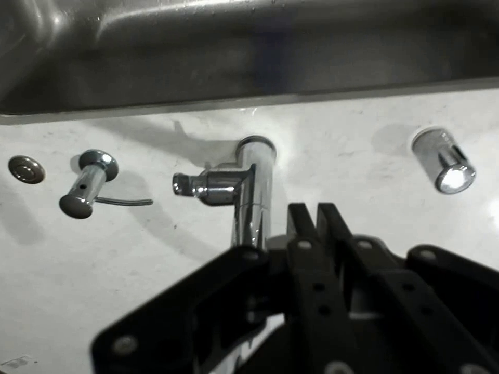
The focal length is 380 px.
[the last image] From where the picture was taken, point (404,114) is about 44 cm away.
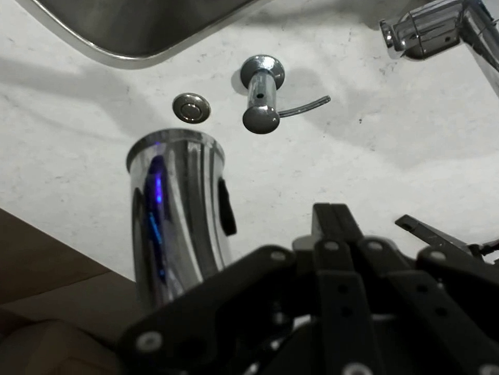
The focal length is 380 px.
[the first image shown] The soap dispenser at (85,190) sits 44 cm from the camera.
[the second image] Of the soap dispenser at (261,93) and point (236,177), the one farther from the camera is point (236,177).
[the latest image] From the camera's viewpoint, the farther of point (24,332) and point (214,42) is point (24,332).
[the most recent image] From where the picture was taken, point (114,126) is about 52 cm away.
